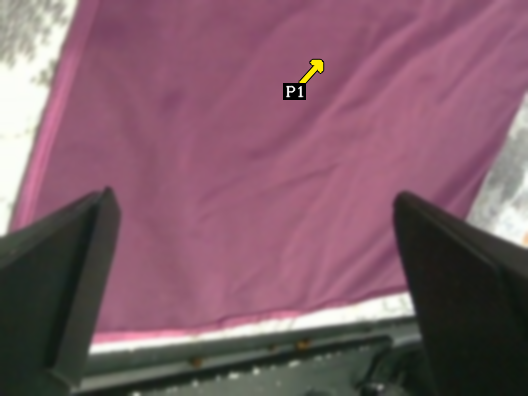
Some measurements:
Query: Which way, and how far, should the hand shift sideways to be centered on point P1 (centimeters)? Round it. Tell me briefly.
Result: Approximately 4 centimetres right.
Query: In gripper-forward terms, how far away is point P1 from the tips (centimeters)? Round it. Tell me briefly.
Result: Roughly 15 centimetres ahead of the tips.
